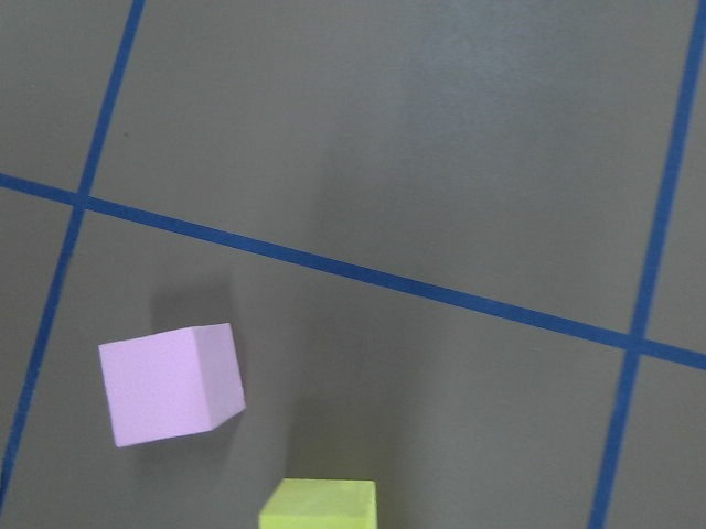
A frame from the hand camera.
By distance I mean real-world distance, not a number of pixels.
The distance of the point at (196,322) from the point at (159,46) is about 8.2 inches.
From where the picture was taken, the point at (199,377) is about 11.7 inches away.
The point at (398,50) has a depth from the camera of 14.4 inches.
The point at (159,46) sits 15.0 inches from the camera.
